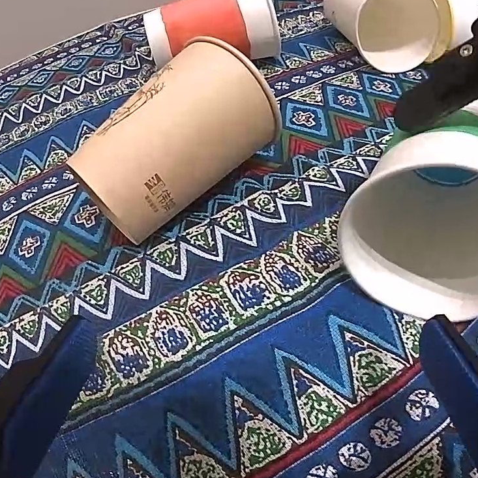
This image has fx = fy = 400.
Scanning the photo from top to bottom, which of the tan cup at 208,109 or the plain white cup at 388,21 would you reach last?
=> the tan cup
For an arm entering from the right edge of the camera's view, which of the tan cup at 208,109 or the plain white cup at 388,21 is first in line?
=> the plain white cup
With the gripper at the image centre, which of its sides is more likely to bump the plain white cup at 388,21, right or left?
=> right
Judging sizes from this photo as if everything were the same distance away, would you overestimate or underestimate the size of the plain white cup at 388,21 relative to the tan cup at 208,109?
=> underestimate
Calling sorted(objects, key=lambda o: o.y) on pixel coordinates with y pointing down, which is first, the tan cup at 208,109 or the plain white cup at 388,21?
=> the plain white cup
